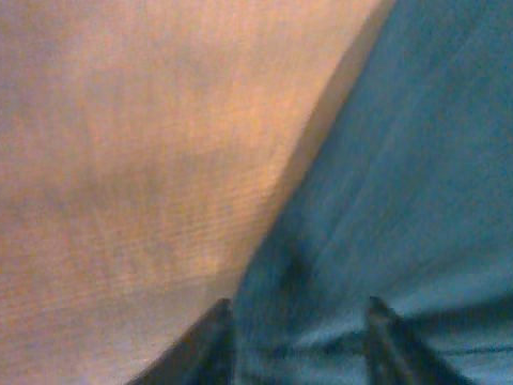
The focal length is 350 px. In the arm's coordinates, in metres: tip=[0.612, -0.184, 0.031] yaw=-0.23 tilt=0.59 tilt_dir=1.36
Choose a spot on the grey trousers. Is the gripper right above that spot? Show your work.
Grey trousers: pixel (464, 212)
Where the gripper would land: (300, 297)
Offset right in the image ≈ 0.061 m
Offset up in the image ≈ 0.032 m
Image right, in the arm's axes = (cos(yaw), sin(yaw)) = (cos(-0.23), sin(-0.23)) = (0.974, -0.228)
Image up, in the arm's axes = (-sin(yaw), cos(yaw)) = (0.228, 0.974)
Move = offset right × image right + offset up × image up = 0.061 × (0.974, -0.228) + 0.032 × (0.228, 0.974) = (0.067, 0.017) m
Target = tip + move = (0.612, -0.184) + (0.067, 0.017) = (0.679, -0.167) m
Length of the move = √(0.067² + 0.017²) = 0.069 m
Lined up (within 0.02 m)? 0.069 ≥ 0.02, so no
